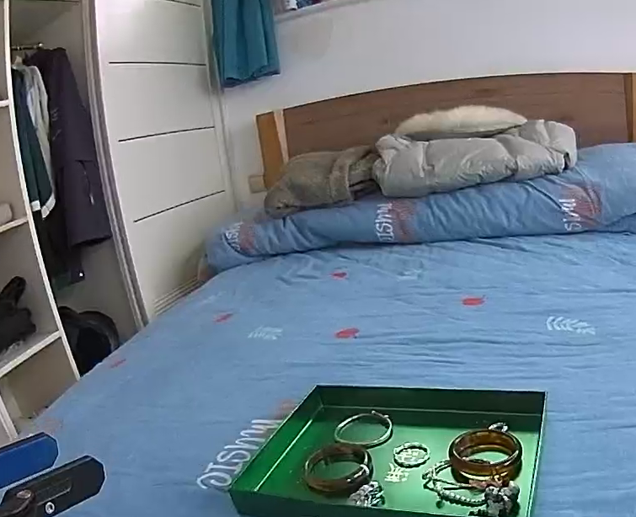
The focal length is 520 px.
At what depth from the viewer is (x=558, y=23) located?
1708mm

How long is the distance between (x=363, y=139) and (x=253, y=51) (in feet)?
2.059

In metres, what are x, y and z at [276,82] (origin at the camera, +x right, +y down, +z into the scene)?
(-0.210, -0.778, 2.200)

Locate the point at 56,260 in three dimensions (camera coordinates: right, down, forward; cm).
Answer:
(-88.1, -4.6, 159.8)

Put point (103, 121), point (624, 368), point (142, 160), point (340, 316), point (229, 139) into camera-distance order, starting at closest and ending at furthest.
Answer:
point (624, 368), point (340, 316), point (103, 121), point (142, 160), point (229, 139)

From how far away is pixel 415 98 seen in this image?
1942mm

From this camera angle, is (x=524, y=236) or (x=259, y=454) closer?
(x=259, y=454)

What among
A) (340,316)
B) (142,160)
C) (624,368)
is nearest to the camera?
(624,368)

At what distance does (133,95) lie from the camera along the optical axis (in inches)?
71.83

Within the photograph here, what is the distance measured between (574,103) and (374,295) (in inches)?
46.67

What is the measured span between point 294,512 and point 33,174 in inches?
59.32

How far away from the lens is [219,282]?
1605mm

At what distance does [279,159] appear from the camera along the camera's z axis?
220.7 centimetres

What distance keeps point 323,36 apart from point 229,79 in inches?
16.70

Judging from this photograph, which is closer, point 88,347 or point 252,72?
point 88,347

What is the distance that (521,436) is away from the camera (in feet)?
1.678

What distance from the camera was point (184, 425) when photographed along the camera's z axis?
723 millimetres

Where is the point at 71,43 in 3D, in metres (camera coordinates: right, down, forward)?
(-0.938, -0.834, 1.656)

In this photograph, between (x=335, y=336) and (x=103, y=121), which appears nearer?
(x=335, y=336)

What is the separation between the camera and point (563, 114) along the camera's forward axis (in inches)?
67.93

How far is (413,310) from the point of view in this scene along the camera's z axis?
989mm

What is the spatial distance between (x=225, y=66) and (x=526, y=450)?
2.038 m

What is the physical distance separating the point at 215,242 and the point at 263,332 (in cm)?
82.3
